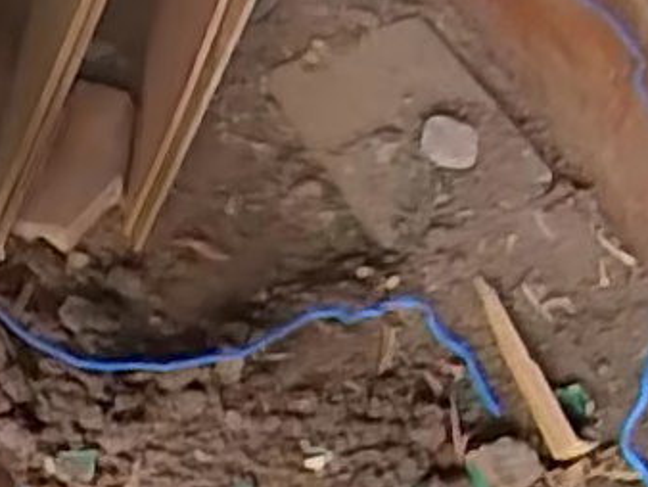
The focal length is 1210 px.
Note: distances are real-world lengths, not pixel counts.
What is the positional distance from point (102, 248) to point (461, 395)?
0.164 metres

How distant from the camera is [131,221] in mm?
523

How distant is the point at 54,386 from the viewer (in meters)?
0.463

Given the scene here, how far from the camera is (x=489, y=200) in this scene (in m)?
0.520

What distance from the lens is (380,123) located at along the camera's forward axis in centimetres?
54.8

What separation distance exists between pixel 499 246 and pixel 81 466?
0.196m

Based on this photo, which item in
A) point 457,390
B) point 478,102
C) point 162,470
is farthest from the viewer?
point 478,102

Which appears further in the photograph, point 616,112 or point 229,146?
point 229,146

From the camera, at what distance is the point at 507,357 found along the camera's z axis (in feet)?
1.629

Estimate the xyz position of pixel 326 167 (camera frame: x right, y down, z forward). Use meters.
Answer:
(0.001, -0.034, 0.542)

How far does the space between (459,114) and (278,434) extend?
0.175m

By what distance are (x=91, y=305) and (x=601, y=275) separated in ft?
0.709

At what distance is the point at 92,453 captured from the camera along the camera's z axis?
0.440 m

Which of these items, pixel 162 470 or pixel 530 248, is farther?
pixel 530 248

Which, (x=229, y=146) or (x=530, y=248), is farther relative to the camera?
(x=229, y=146)

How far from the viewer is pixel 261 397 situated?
18.01 inches

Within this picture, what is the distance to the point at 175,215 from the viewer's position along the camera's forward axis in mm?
548

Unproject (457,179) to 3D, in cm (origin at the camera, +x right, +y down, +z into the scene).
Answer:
(5.7, -2.8, 52.5)

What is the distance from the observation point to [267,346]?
468mm

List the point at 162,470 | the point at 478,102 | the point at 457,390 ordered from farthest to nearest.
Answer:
1. the point at 478,102
2. the point at 457,390
3. the point at 162,470

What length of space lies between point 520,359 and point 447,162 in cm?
9.4

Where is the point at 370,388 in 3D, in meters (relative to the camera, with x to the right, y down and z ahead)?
(0.018, 0.056, 0.469)

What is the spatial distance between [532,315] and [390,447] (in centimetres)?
9.2
